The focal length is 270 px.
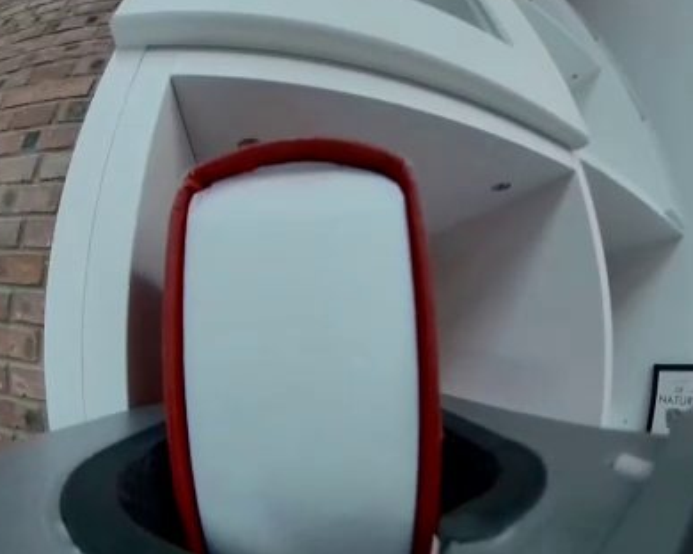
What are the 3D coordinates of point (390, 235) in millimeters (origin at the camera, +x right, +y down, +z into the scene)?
(11, -10, 66)

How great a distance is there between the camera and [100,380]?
5.8cm

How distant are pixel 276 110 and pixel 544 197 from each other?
0.685ft

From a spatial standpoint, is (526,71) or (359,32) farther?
(526,71)

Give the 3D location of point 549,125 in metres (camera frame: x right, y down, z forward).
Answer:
(0.140, -0.100, 0.146)

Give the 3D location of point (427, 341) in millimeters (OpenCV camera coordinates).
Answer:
(20, 16, 65)

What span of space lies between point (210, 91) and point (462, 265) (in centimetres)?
27.5

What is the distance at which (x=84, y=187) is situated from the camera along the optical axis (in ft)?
0.204

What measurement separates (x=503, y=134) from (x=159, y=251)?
0.613 ft

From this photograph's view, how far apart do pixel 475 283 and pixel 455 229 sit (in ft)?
0.209

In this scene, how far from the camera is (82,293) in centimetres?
5.9

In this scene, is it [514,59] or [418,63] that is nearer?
[418,63]

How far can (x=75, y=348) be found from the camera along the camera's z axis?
57 millimetres

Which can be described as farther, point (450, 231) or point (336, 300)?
point (450, 231)

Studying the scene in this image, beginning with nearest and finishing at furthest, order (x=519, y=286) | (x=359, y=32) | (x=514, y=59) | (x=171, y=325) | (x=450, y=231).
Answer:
(x=171, y=325), (x=359, y=32), (x=514, y=59), (x=519, y=286), (x=450, y=231)

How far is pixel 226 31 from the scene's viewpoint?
0.079m

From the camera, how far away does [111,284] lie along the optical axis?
6.3 cm

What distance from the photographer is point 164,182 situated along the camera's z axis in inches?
3.46

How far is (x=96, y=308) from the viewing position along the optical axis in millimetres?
61

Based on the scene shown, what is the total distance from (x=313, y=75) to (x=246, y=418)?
128 millimetres

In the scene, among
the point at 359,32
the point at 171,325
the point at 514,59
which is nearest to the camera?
the point at 171,325

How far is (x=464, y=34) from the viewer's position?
0.121 meters

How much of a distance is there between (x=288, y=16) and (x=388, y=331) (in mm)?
126
